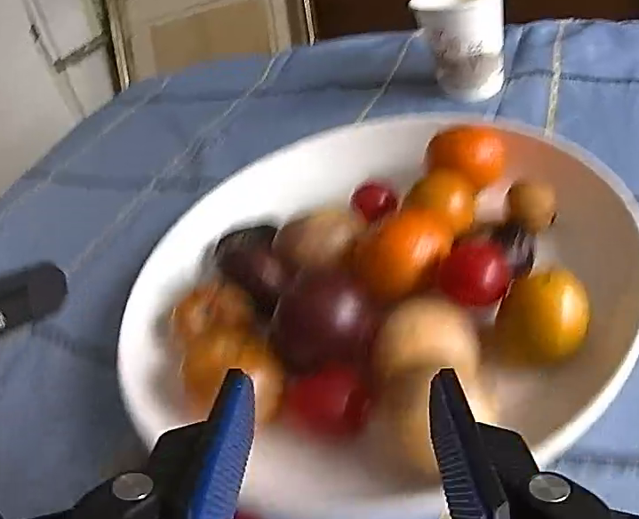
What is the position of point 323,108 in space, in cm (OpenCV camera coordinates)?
(0.3, -13.4, 47.7)

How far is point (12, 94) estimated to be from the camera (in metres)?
1.293

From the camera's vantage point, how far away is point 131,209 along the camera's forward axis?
17.07 inches

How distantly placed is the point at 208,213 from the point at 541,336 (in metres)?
0.212

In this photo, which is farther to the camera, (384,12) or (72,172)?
(384,12)

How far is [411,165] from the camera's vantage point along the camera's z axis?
33.5cm

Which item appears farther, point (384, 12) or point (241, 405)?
point (384, 12)

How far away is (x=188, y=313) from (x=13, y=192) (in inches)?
15.71

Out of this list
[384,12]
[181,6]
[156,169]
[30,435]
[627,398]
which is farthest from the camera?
[181,6]

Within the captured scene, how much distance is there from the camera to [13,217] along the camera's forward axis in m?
0.486

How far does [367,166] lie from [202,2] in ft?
3.933

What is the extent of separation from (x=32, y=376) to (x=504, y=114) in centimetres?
37.9

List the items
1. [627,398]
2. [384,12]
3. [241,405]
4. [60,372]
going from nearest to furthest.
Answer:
[241,405] < [627,398] < [60,372] < [384,12]

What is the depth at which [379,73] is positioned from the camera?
1.633ft

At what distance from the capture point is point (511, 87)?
409 millimetres

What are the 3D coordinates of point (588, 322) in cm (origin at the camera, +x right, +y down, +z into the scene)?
(11.4, 2.7, 21.1)

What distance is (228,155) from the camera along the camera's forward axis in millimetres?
453

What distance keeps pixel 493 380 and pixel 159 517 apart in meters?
0.170

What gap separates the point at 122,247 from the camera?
1.287ft

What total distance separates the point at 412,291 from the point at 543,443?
9.2 cm

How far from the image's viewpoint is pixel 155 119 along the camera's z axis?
22.52 inches

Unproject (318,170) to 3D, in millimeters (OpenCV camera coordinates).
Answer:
(-1, -57, 347)
